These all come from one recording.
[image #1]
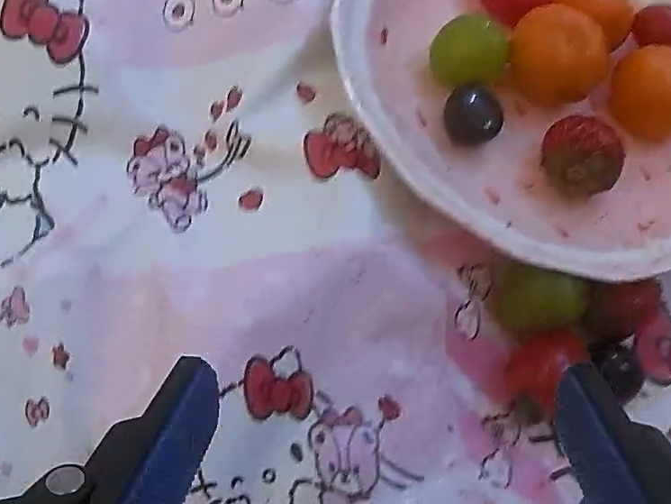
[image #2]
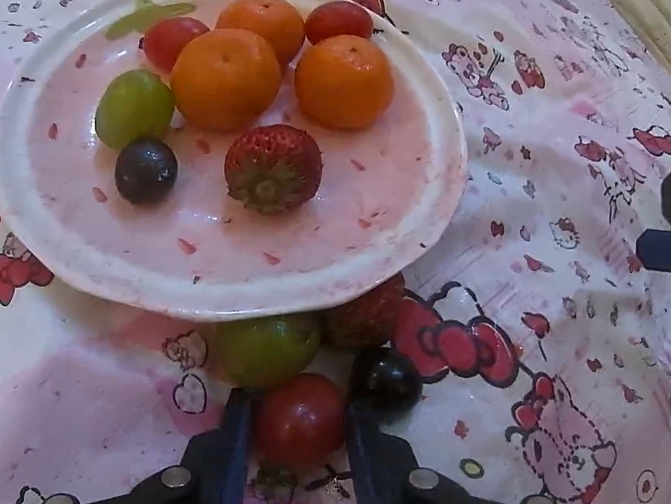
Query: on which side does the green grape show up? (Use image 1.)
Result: right
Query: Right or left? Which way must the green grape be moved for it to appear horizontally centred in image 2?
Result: right
